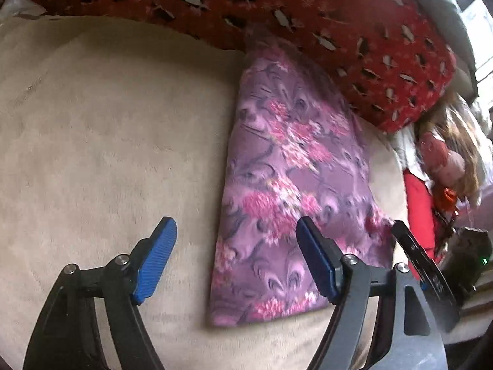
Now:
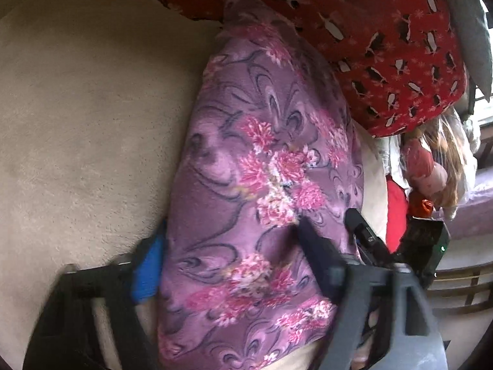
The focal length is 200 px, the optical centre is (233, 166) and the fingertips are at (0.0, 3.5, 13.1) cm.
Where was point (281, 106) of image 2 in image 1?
[290, 96]
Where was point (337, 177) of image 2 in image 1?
[340, 143]
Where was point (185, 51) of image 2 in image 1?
[221, 69]
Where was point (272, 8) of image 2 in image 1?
[277, 35]
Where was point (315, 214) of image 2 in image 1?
[326, 163]
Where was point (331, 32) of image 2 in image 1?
[325, 46]
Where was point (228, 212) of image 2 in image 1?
[266, 145]
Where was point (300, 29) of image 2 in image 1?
[302, 48]
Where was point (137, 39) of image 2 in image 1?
[189, 61]
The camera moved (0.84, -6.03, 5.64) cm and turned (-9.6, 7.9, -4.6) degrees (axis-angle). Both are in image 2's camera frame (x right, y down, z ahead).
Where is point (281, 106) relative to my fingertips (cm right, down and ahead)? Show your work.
In image 1: (290, 96)
Lens distortion: too large to triangulate
Estimated depth ≈ 12.5 cm
Right of the camera ≈ 3.1 cm
Down from the camera ≈ -3.9 cm
Offset = (right, down, depth) - fingertips = (3.1, -3.9, 12.5) - (0.0, 3.5, 13.1) = (3.1, -7.4, -0.6) cm
Is that point where the fingertips would close? no
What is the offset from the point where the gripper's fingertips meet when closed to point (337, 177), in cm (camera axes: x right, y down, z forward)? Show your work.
In image 1: (340, 143)
Lens distortion: large, but it mostly cancels out here
Corrected for the turn = (340, 143) rotated by (9.6, -7.9, 4.6) degrees = (312, 118)
Disparity in y = 118 - 177 = -59 px
Pixels from centre = 118 - 166 = -48 px
Depth = (focal length * move down - pixels from centre * move ahead) / disparity = (200 * (-6.03) - (-48) * 5.64) / (-59) = (-1206 - (-270.72)) / (-59) = -935.28 / (-59) = 15.9 cm
Right of the camera ≈ 9.1 cm
Down from the camera ≈ 1.0 cm
Offset = (right, down, depth) - fingertips = (9.1, 1.0, 15.9) - (0.0, 3.5, 13.1) = (9.1, -2.5, 2.8) cm
Is that point where the fingertips would close? no
